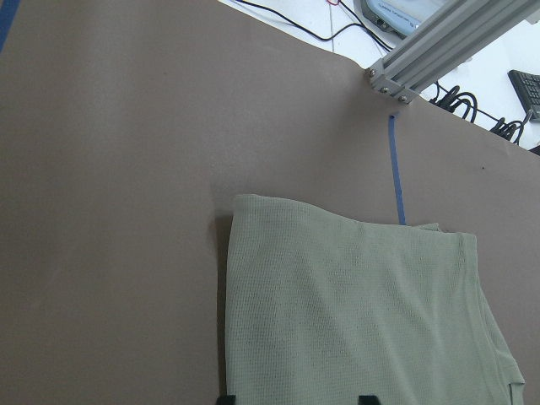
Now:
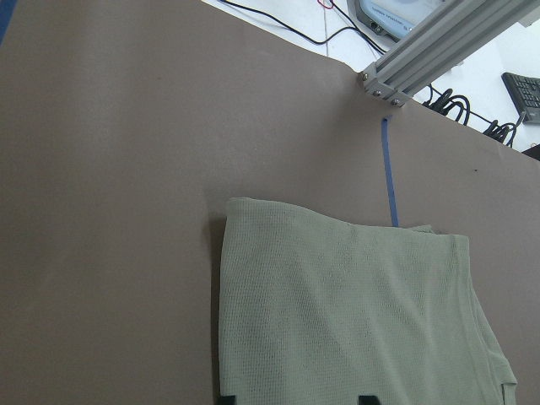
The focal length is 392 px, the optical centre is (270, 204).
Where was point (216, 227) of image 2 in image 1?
[222, 224]
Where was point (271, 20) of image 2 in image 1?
[277, 16]
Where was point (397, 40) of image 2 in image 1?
[404, 36]
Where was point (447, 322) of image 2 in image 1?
[454, 321]
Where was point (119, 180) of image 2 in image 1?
[125, 177]
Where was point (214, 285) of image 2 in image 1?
[221, 283]
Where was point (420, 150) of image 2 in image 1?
[427, 148]
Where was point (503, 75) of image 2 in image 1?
[509, 73]
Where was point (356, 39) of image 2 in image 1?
[362, 35]
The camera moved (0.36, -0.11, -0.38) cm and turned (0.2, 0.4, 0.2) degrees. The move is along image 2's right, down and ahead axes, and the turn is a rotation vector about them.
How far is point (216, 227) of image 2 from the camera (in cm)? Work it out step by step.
Match in image 1: (222, 224)
Lens distortion: small
Without the rotation = (222, 224) rotated by (-0.2, -0.4, -0.2) degrees = (219, 226)
Disparity in x = 219 − 216 = 3 px, too small to triangulate
Depth by eye ≈ 33.1 cm
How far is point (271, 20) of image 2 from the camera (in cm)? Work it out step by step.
Match in image 1: (277, 16)
Lens distortion: small
Without the rotation = (277, 16) rotated by (-0.2, -0.4, -0.2) degrees = (274, 18)
Disparity in x = 274 − 271 = 3 px, too small to triangulate
Depth by eye ≈ 62.8 cm
